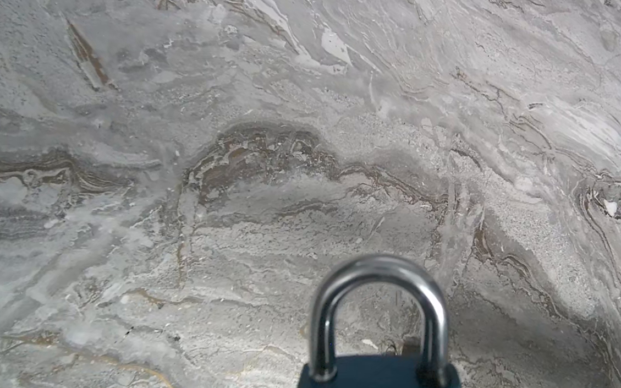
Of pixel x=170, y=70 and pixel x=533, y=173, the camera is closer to pixel x=170, y=70.
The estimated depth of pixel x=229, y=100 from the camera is 31.4 cm.
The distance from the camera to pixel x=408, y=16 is 37.1 cm.
